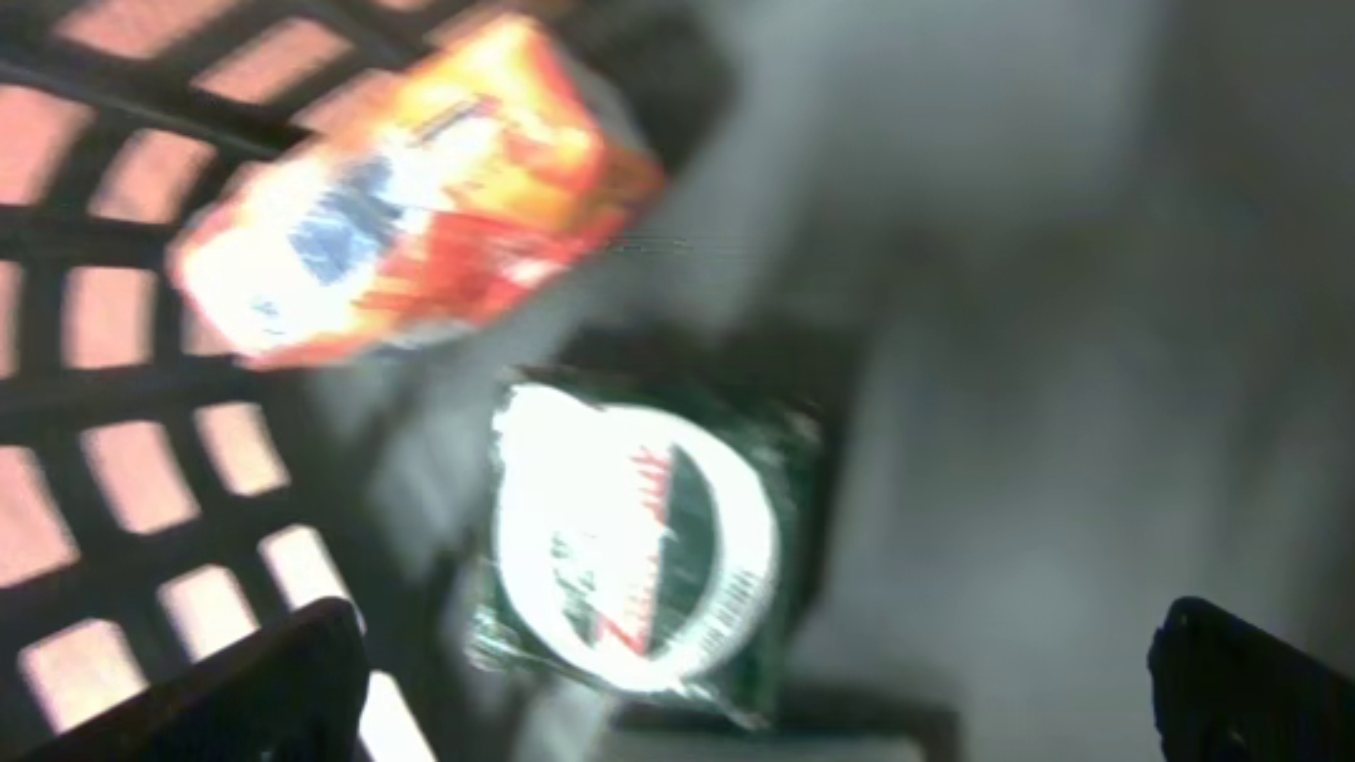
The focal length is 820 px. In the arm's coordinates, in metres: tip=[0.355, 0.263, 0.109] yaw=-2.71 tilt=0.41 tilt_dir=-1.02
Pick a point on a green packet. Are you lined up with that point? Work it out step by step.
Green packet: pixel (652, 474)
Spot straight below the gripper: (761, 516)
Error right in the picture: about -0.022 m
Error up in the picture: about 0.008 m
Picture right, in the arm's axes = (cos(yaw), sin(yaw)) = (cos(-2.71), sin(-2.71)) = (-0.908, -0.418)
Picture up, in the arm's axes = (-sin(yaw), cos(yaw)) = (0.418, -0.908)
Move = error right * picture right + error up * picture up = -0.022 * (-0.908, -0.418) + 0.008 * (0.418, -0.908) = (0.023, 0.002) m
Goal = tip + move = (0.355, 0.263) + (0.023, 0.002) = (0.378, 0.265) m
Distance to move = sqrt(0.023^2 + 0.002^2) = 0.023 m
Lined up (within 0.02 m)? 0.023 >= 0.02, so no
